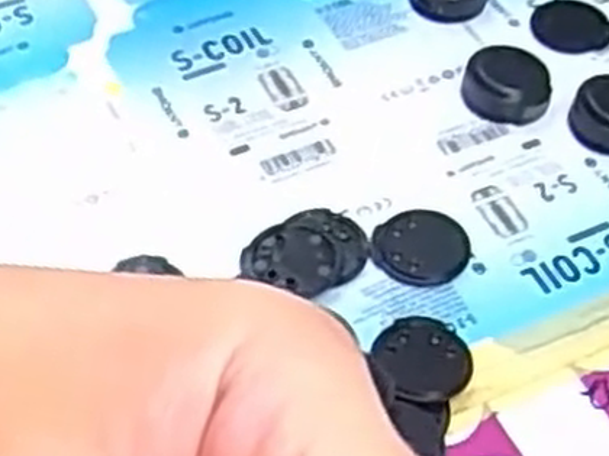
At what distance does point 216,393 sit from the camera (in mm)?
104

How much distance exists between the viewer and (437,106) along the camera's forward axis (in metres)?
0.405

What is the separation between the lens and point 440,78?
405 mm

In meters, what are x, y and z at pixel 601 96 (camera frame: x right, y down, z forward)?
(0.104, -0.046, 0.388)

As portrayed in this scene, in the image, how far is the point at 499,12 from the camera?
42.8 centimetres

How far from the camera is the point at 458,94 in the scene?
40.2 centimetres

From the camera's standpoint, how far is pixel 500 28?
426 mm

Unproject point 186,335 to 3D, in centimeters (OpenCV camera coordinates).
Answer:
(-1.1, 1.0, 10.6)

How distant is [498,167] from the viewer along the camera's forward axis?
37.7 cm

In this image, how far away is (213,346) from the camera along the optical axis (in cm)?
10.7

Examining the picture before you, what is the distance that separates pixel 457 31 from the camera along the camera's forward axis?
42.3cm
